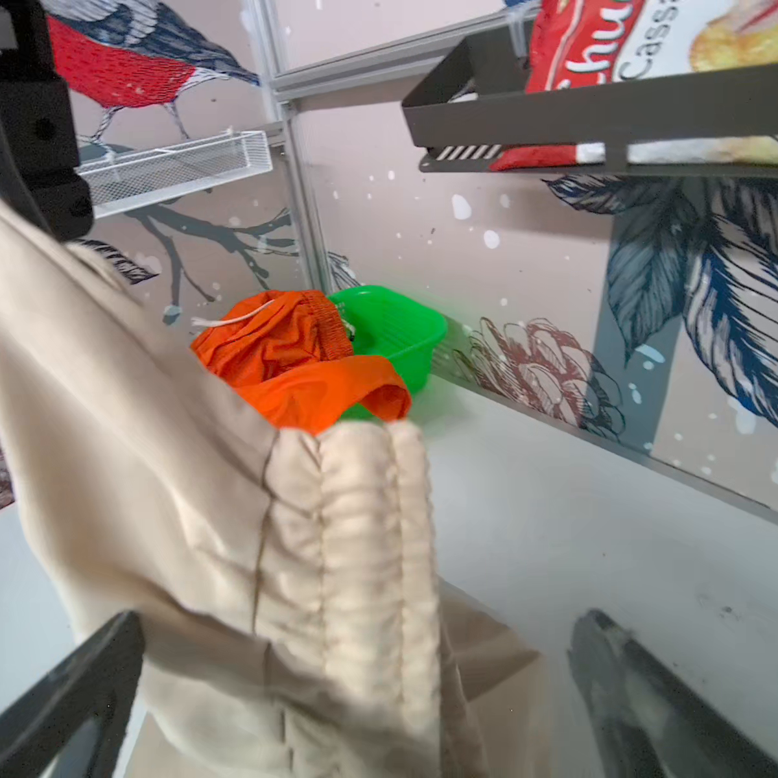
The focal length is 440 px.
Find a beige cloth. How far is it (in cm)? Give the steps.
Location: (255, 533)
Endpoints: (24, 528), (422, 446)
Span in pixels = sqrt((422 - 24)^2 + (528 - 446)^2) = 406 px
Real span: about 8.7 cm
Distance = focal length * real span / span in pixels = 440 * 8.7 / 406 = 9.4 cm
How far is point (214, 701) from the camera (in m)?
0.106
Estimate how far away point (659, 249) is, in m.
0.448
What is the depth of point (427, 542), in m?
0.099
